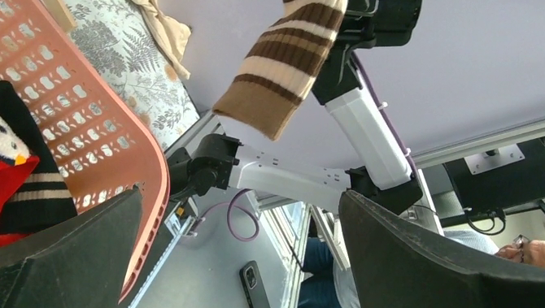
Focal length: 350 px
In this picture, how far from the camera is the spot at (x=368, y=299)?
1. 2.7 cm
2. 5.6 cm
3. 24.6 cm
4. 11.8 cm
4
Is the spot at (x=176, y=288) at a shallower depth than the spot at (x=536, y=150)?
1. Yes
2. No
1
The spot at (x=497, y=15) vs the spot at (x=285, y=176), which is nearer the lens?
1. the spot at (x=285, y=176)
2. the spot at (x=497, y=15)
1
